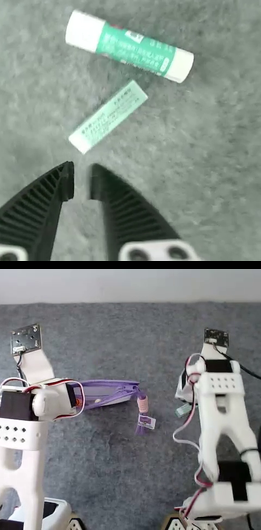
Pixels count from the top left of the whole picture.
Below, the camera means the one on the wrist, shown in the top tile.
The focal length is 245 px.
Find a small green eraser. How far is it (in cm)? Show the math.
Pixel: (107, 117)
Endpoints: (74, 146), (140, 88)
Size in the image = √((140 − 74)² + (146 − 88)²) = 88 px
Real size ≈ 6.1 cm
Depth = focal length × real size / size in the image = 245 × 6.1 / 88 = 17.0 cm
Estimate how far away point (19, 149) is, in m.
0.190
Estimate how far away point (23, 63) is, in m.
0.177
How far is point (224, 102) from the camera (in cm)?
17.2
